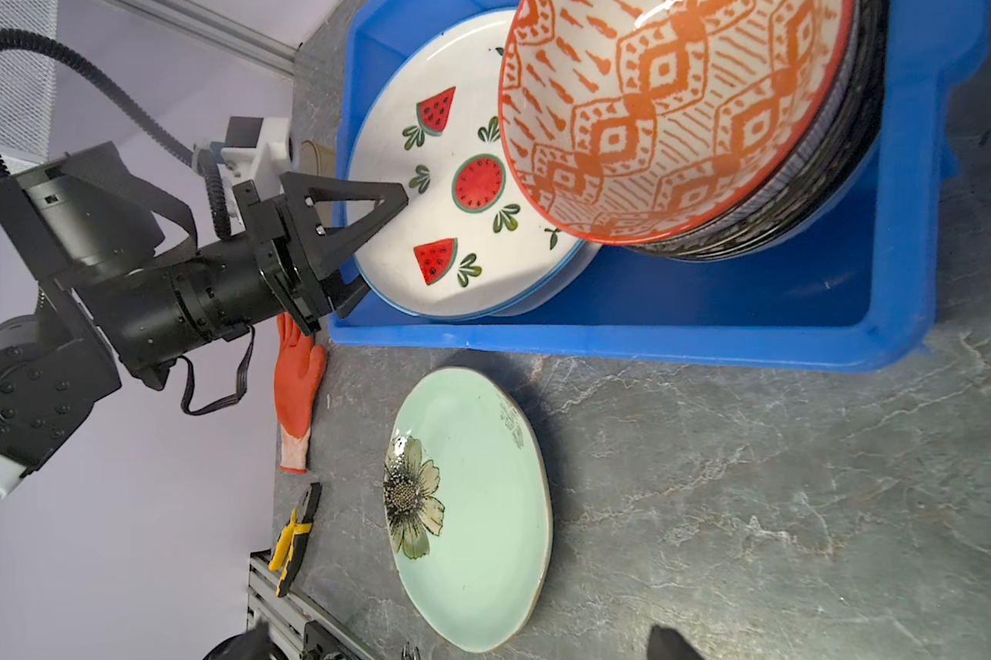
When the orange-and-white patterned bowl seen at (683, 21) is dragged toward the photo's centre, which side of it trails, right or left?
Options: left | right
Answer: right
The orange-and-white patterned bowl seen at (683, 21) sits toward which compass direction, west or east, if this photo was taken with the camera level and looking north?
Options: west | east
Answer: east
